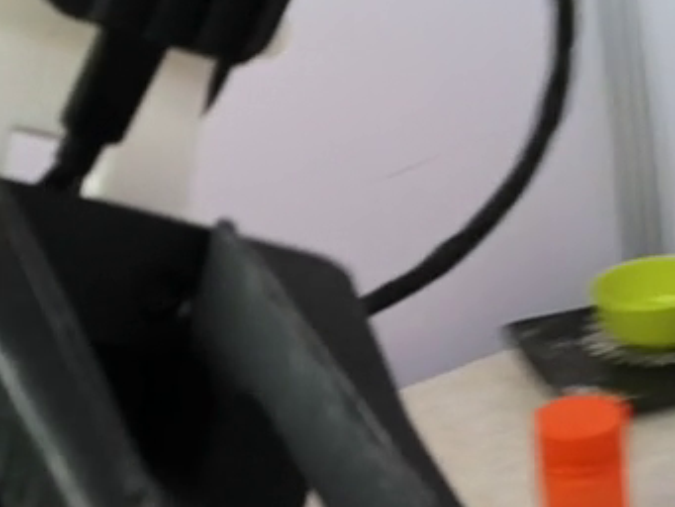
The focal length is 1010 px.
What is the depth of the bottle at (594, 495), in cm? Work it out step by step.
Real span ≈ 4.8 cm
Endpoints: (541, 497), (626, 494)
Span in pixels = √((626 - 541)² + (497 - 494)²) = 85 px
Distance from the camera = focal length × real span / span in pixels = 1010 × 4.8 / 85 = 57.0 cm
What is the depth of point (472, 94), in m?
0.877
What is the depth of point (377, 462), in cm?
11.0
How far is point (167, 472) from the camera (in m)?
0.150
